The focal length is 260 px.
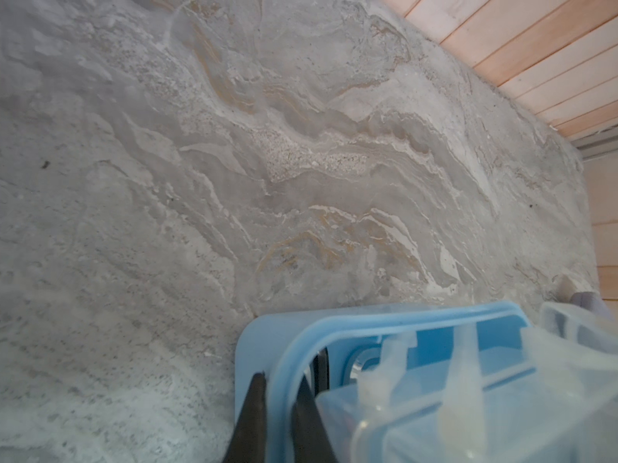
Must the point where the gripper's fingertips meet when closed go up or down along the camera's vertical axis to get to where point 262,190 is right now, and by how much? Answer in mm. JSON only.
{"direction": "up", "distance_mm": 77}

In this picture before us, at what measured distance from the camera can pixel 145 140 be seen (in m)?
0.13

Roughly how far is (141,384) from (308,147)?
0.16 metres

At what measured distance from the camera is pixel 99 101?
116 millimetres

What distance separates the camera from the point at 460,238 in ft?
0.90

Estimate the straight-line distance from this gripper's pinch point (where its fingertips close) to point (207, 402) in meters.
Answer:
0.06

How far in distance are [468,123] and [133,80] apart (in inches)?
12.78

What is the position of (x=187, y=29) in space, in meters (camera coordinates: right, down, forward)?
(-0.071, -0.109, 0.146)

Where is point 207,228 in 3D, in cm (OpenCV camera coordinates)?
(-5.6, -0.1, 13.7)

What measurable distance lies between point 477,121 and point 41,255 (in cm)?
40.0

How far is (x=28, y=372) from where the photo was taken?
9.0 centimetres

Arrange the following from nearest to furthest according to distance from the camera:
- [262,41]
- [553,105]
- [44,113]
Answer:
1. [44,113]
2. [262,41]
3. [553,105]

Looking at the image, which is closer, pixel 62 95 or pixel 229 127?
pixel 62 95

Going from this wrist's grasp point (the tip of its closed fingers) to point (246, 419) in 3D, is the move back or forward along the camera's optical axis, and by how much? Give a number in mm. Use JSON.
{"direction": "back", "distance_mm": 23}

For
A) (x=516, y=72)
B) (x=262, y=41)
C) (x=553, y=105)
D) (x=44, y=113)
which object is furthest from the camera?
(x=553, y=105)

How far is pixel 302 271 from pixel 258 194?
0.175 feet

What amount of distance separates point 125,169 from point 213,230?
0.05 m

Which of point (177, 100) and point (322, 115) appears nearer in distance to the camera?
point (177, 100)

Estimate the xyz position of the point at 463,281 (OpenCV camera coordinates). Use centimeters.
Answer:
(14.6, 4.5, 26.8)

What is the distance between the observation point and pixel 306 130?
18.5 cm

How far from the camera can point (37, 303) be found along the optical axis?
0.308ft

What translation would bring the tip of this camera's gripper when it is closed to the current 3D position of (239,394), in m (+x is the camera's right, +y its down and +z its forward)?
(-0.024, 0.026, 0.038)

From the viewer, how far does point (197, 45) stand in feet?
0.49

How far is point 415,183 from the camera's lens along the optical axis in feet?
0.81

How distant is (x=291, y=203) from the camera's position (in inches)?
6.69

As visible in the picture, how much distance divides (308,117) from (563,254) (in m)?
0.44
